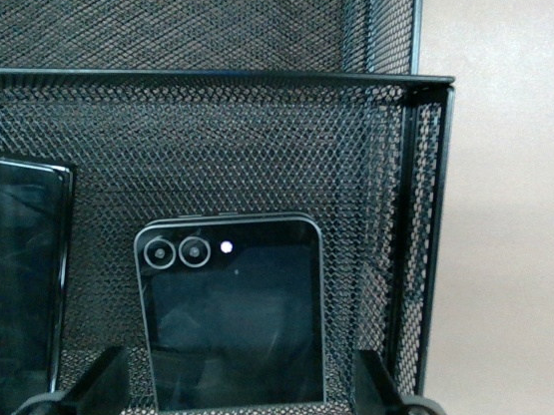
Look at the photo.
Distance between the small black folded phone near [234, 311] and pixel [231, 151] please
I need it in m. 0.119 m
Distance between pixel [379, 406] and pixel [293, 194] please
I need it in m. 0.186 m
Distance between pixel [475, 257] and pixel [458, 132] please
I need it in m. 0.103 m
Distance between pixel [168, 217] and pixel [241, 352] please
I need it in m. 0.116 m
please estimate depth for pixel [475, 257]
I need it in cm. 31.2 cm
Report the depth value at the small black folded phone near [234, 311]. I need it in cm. 20.7 cm
